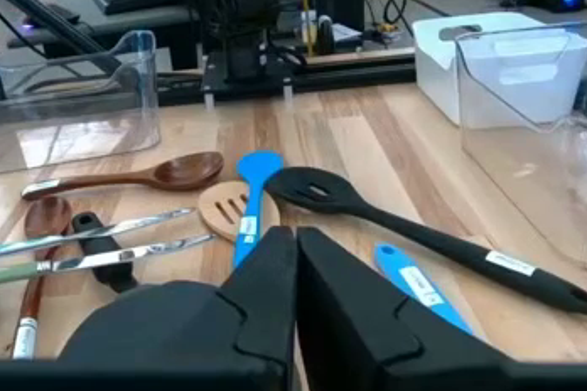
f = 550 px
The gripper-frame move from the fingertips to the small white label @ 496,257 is 156 millimeters to the right, 134 millimeters down and 219 millimeters forward.
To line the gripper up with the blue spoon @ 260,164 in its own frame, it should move 5 millimeters to the right and 139 millimeters down.
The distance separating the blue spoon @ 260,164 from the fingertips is 425 millimeters.
